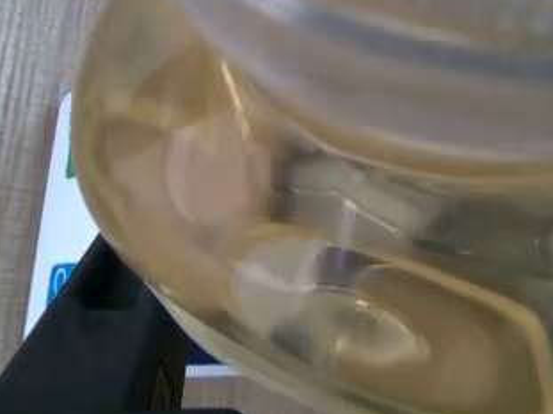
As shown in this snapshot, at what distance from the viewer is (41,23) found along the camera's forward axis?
0.665 feet

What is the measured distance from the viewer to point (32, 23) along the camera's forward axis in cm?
20.1

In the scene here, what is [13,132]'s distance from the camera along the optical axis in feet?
0.629

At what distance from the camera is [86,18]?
215mm

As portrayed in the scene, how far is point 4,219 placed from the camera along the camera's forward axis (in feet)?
0.613
